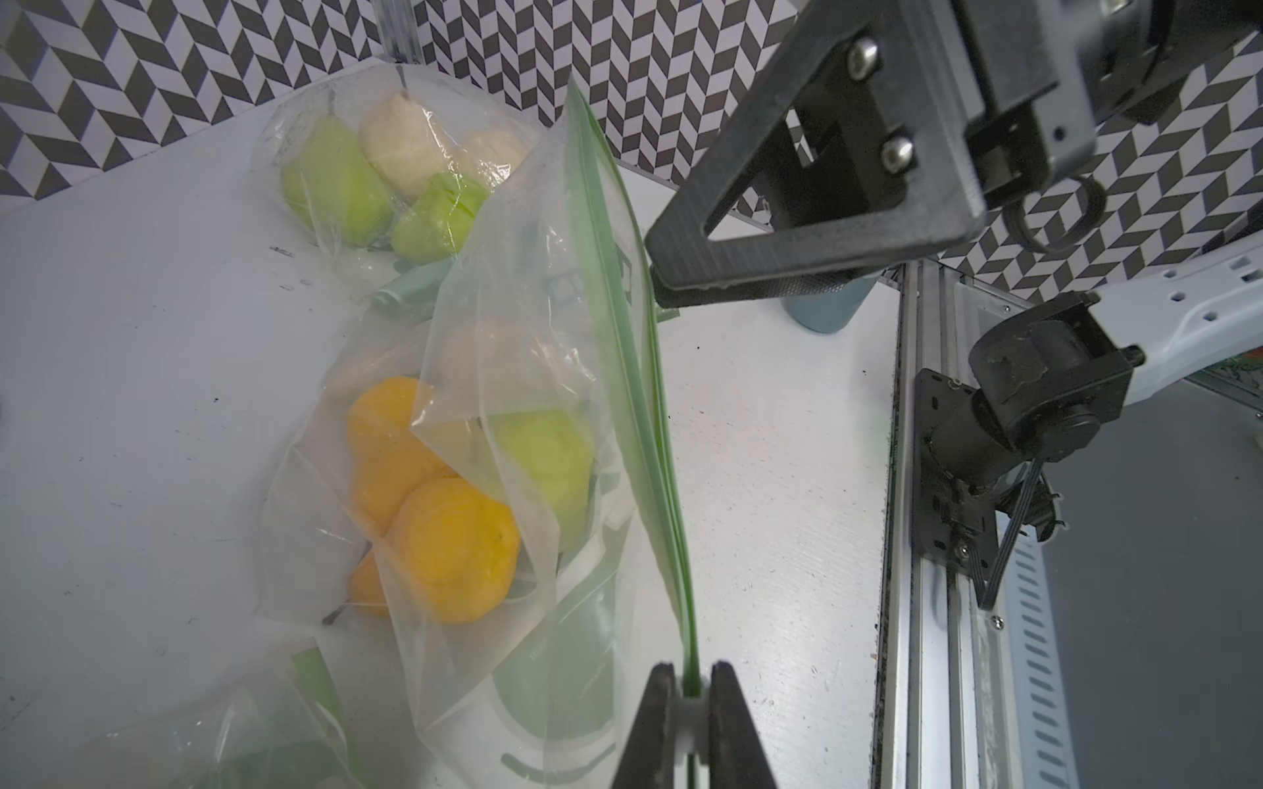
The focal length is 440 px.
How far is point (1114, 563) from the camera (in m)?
0.357
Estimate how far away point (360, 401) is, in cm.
28.1
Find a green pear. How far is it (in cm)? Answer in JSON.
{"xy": [335, 192], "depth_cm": 33.7}
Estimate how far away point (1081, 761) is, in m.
0.280
